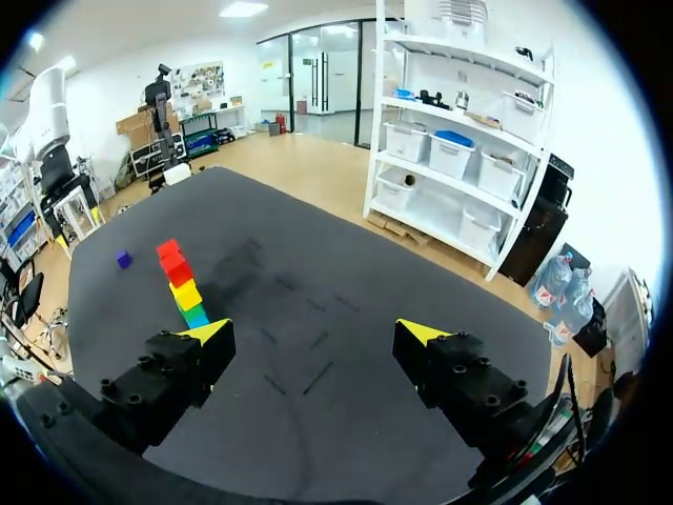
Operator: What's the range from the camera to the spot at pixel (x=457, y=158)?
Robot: 107 centimeters
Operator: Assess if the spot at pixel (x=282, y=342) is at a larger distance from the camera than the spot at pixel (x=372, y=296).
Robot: no
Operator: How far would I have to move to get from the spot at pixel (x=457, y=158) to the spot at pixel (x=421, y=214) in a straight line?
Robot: 54 centimeters
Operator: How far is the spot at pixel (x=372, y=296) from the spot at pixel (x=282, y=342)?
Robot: 16 centimeters
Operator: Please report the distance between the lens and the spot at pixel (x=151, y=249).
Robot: 41 centimeters
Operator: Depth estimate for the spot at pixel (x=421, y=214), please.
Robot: 152 centimeters
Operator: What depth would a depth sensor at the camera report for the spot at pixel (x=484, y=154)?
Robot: 94 centimeters
